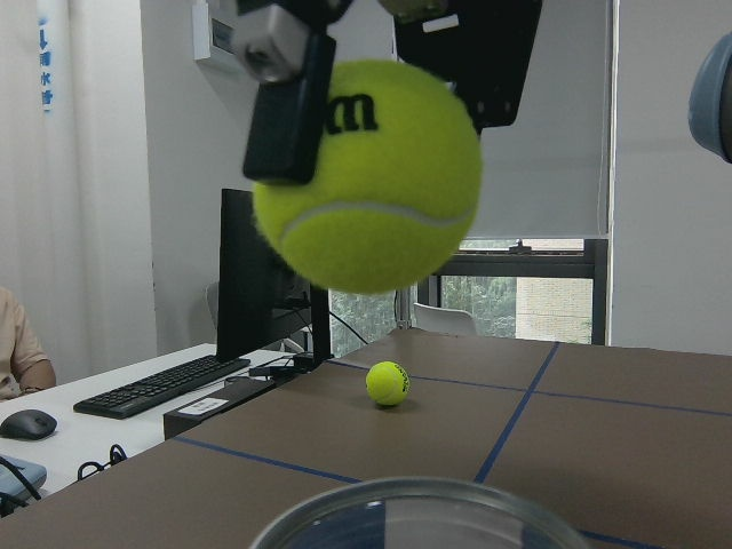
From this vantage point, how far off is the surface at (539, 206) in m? Roughly 2.34 m.
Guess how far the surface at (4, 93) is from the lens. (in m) Roughly 2.12 m.
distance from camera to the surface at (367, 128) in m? Roughly 0.13 m.
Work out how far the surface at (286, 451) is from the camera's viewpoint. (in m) Roughly 0.66 m.
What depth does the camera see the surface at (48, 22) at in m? Roughly 2.17 m.
